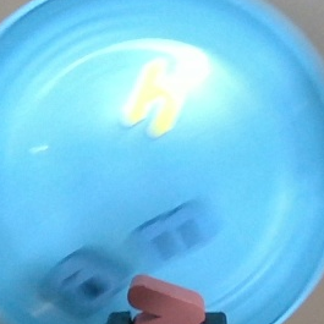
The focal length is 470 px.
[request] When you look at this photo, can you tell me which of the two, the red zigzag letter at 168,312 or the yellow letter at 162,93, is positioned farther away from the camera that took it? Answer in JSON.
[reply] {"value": "yellow letter"}
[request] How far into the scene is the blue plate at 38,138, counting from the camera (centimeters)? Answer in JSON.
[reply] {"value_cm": 24.3}
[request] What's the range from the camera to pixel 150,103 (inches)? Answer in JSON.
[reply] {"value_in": 9.6}
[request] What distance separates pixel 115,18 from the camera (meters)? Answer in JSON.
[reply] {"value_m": 0.235}
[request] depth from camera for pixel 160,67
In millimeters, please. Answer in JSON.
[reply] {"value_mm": 242}
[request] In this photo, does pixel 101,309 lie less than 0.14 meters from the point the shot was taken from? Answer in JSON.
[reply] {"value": false}
